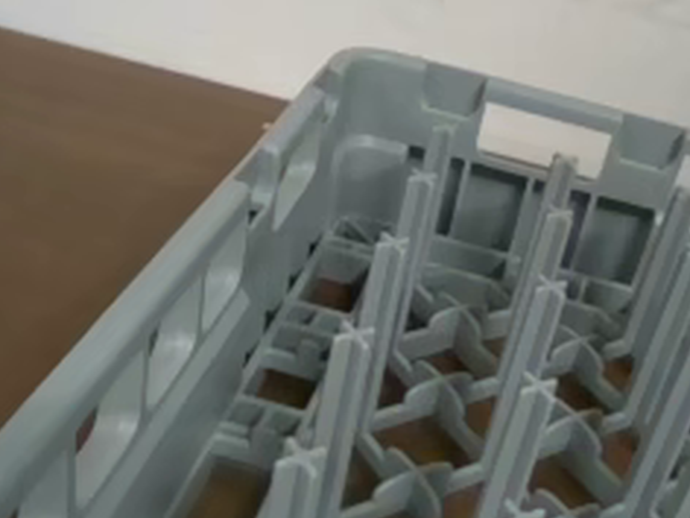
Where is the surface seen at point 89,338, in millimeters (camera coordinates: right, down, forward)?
(-63, 19, 244)

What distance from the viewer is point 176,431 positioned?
0.958ft

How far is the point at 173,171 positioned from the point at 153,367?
0.818ft

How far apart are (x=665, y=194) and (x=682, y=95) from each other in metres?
0.18

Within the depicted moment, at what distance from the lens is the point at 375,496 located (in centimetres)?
32.5

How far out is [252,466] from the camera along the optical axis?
33.8 cm

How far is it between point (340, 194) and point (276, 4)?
20.3cm

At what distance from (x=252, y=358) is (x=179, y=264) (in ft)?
0.34

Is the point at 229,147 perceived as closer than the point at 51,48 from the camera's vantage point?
Yes

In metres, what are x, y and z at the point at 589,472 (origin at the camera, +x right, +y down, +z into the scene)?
(0.093, 0.081, 0.355)

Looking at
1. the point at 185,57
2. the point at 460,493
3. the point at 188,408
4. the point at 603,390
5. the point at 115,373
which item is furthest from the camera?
the point at 185,57

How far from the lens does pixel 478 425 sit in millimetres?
373

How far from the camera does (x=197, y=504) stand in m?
0.32

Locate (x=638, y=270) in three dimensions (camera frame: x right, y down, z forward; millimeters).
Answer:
(141, 6, 445)

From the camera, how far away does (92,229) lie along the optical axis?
18.39 inches

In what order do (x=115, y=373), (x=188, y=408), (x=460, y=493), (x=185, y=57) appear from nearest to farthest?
(x=115, y=373) < (x=188, y=408) < (x=460, y=493) < (x=185, y=57)

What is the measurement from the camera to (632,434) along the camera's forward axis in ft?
1.24

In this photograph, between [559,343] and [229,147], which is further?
[229,147]

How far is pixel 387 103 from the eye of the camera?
0.45 metres

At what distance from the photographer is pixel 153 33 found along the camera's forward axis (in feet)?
2.09

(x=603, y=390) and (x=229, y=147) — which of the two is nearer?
(x=603, y=390)

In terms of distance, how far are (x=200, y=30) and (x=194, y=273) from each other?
38.6 cm

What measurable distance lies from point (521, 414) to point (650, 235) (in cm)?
19.3
